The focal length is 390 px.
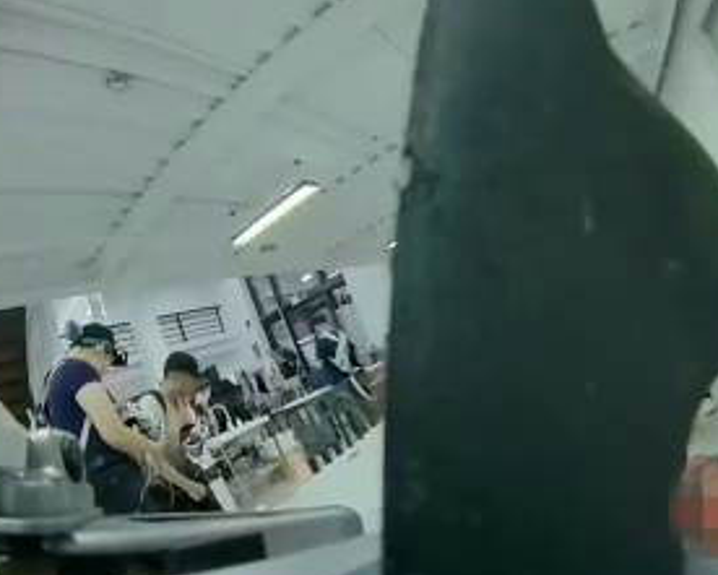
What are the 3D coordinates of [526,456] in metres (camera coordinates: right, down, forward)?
(0.026, 0.028, 0.057)

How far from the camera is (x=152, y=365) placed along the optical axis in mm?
4160

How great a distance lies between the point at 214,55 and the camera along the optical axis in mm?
2276

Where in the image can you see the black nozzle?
(555,256)

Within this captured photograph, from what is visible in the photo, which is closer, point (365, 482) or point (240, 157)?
point (365, 482)

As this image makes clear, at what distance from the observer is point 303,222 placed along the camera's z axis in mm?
5080

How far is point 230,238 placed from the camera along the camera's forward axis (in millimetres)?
4494

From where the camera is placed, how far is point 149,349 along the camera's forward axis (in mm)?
4188

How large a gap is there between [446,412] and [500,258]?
28 mm

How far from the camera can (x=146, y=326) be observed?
13.968ft

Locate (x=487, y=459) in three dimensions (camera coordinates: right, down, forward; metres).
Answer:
(0.020, 0.029, 0.058)

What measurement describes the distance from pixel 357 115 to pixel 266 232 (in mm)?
1971

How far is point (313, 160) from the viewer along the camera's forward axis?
3819 mm

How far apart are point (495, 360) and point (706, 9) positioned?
3.78 m

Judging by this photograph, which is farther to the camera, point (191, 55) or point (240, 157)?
point (240, 157)

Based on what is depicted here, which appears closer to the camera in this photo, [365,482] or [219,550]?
[219,550]

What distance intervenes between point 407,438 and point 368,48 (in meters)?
2.96

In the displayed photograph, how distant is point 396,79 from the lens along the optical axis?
295.6 centimetres
